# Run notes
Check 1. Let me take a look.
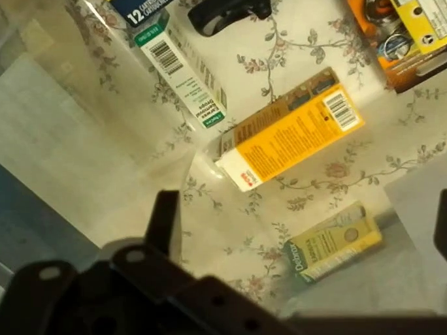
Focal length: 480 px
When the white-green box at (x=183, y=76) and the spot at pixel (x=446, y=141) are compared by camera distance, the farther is the spot at pixel (x=446, y=141).
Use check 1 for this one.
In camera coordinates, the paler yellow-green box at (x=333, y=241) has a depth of 21.3 inches.
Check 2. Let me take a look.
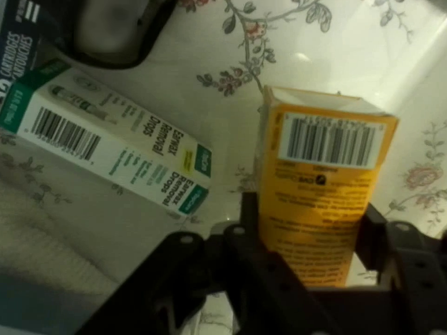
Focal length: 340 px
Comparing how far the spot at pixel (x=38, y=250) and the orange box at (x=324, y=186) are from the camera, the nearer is the orange box at (x=324, y=186).
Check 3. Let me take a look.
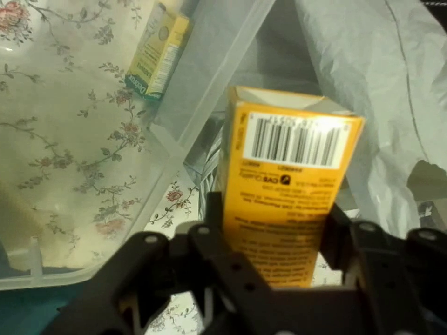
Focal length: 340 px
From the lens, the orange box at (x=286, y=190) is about 5.3 inches away.
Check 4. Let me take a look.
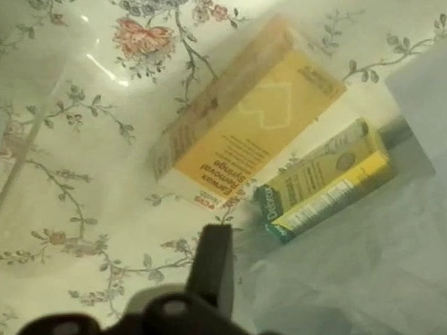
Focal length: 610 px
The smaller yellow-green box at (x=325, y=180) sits 17.4 inches from the camera.
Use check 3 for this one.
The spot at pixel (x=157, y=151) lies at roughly 20.6 inches from the camera.
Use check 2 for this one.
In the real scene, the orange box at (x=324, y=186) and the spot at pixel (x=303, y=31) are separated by 4.0 inches, point to point.
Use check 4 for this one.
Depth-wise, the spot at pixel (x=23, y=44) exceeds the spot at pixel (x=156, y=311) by 10.6 inches.
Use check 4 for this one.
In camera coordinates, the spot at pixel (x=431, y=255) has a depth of 15.1 inches.
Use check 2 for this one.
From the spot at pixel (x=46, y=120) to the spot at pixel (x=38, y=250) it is 3.6 inches.
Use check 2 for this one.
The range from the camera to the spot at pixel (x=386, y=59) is 7.7 inches.
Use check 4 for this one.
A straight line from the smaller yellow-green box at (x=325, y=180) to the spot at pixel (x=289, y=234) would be 2.1 inches long.
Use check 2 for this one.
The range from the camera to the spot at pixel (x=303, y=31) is 7.5 inches.
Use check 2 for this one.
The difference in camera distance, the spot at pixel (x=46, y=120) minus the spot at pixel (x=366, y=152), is 1.6 inches.
